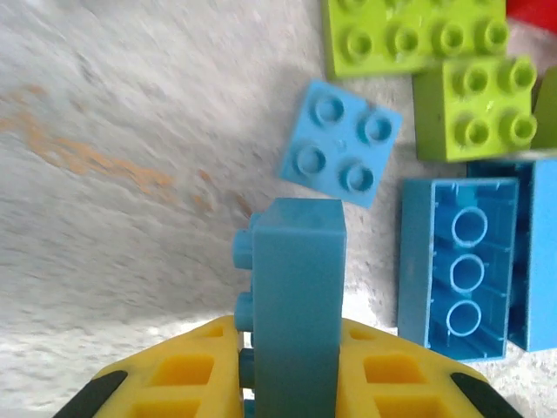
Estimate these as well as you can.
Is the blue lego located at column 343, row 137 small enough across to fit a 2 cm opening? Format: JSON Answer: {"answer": false}
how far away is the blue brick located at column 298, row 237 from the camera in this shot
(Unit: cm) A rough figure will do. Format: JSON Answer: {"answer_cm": 7}
